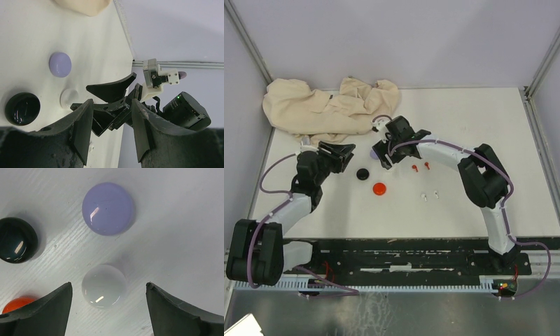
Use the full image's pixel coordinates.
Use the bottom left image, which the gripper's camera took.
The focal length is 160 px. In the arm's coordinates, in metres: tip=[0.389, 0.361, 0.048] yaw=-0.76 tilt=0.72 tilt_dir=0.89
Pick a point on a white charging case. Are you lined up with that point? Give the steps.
White charging case: at (104, 286)
Where the gripper would land if it went straight down: (110, 278)
Error right in the picture: about -0.008 m
Error up in the picture: about -0.009 m
Picture right, in the arm's axes = (cos(yaw), sin(yaw)) = (cos(-0.76), sin(-0.76)) = (0.725, -0.689)
Picture up, in the arm's axes = (-sin(yaw), cos(yaw)) = (0.689, 0.725)
Move = error right * picture right + error up * picture up = -0.008 * (0.725, -0.689) + (-0.009) * (0.689, 0.725) = (-0.012, -0.001) m
Goal = tip + move = (0.389, 0.361) + (-0.012, -0.001) = (0.377, 0.360) m
Distance to move = sqrt((-0.012)^2 + (-0.001)^2) = 0.012 m
Lined up (within 0.02 m)? 0.012 < 0.02, so yes
